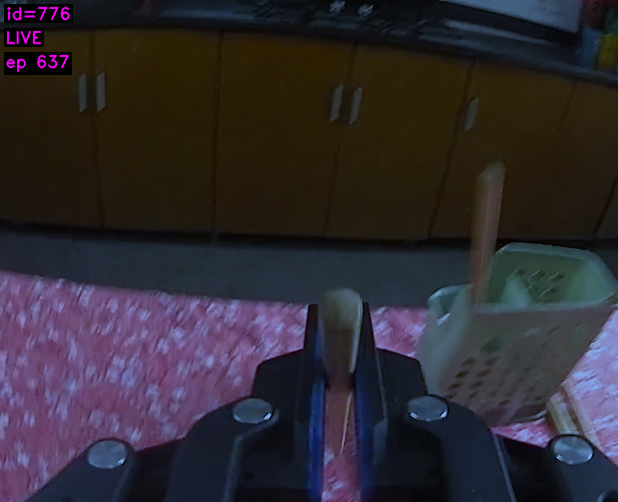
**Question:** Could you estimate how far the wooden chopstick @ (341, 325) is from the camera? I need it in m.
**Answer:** 0.096 m

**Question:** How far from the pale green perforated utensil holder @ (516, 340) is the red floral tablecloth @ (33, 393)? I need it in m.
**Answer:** 0.366 m

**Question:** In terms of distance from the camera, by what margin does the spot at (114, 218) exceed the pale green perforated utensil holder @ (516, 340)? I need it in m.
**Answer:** 1.191 m

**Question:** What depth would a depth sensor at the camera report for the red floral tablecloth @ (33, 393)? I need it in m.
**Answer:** 0.322 m

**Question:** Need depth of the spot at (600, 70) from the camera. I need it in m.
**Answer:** 1.426 m

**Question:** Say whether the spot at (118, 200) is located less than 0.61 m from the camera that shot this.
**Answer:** No

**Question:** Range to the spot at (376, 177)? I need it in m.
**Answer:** 1.499 m

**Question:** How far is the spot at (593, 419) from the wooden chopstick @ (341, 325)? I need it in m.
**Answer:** 0.397 m

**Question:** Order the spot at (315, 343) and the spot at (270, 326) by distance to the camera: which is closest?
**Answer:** The spot at (315, 343)

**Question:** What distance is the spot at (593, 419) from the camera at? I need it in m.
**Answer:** 0.361 m

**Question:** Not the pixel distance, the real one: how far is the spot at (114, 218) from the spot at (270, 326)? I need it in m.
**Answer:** 1.227 m

